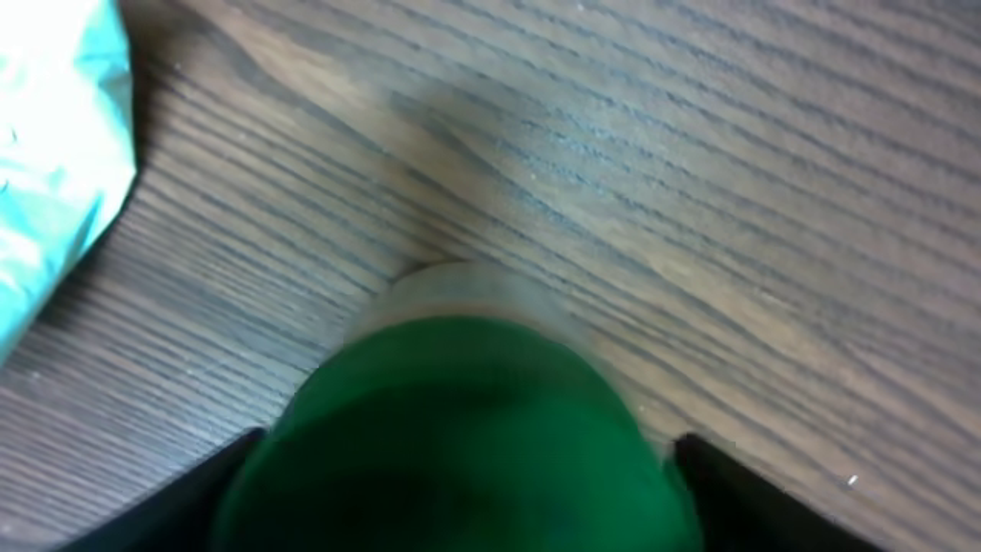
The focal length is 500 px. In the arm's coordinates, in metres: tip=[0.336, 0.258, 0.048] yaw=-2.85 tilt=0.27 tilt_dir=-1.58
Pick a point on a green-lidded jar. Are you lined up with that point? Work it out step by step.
Green-lidded jar: pixel (454, 442)
Going straight down, the gripper lands at: (472, 359)
Offset right in the picture: about -0.006 m
Offset up in the picture: about 0.018 m (measured in the arm's xy plane; from this camera angle, the point appears below the landing spot)
Picture right, in the arm's axes = (cos(yaw), sin(yaw)) = (cos(-2.85), sin(-2.85)) = (-0.958, -0.287)
Picture up, in the arm's axes = (-sin(yaw), cos(yaw)) = (0.287, -0.958)
Move = offset right * picture right + offset up * picture up = -0.006 * (-0.958, -0.287) + 0.018 * (0.287, -0.958) = (0.011, -0.016) m
Goal = tip + move = (0.336, 0.258) + (0.011, -0.016) = (0.347, 0.242) m
Distance to move = sqrt(0.011^2 + (-0.016)^2) = 0.019 m
Lined up (within 0.02 m)? 0.019 < 0.02, so yes
